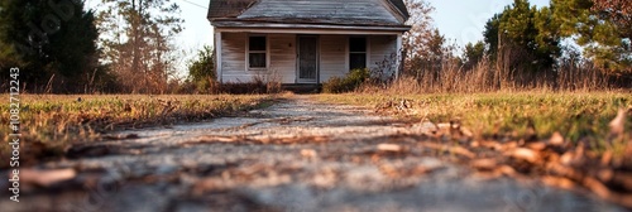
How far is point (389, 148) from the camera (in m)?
1.925
